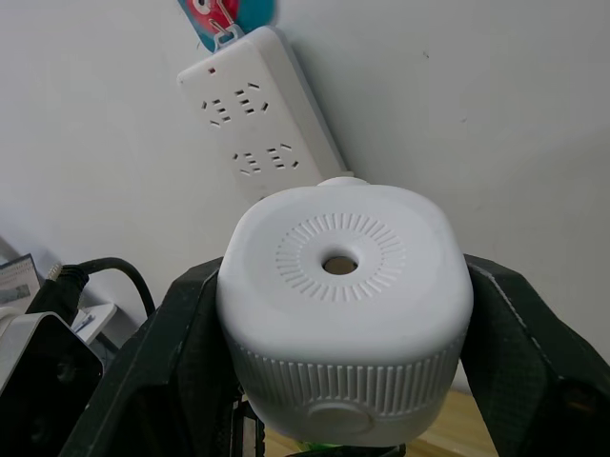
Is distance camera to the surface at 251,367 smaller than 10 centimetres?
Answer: Yes.
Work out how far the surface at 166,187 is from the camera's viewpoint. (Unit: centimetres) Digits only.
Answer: 47.4
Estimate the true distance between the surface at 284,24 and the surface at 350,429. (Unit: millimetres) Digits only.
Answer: 255
